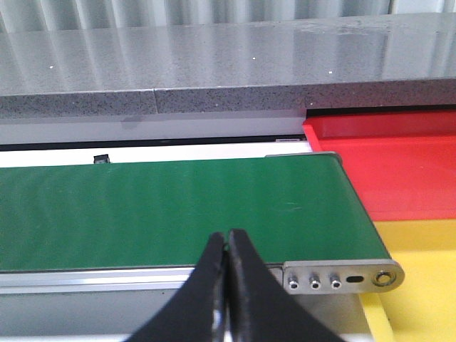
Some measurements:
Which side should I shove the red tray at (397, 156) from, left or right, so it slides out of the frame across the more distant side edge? Right.
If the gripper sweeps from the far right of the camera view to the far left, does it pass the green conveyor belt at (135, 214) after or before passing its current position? After.
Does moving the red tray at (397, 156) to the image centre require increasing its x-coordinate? No.
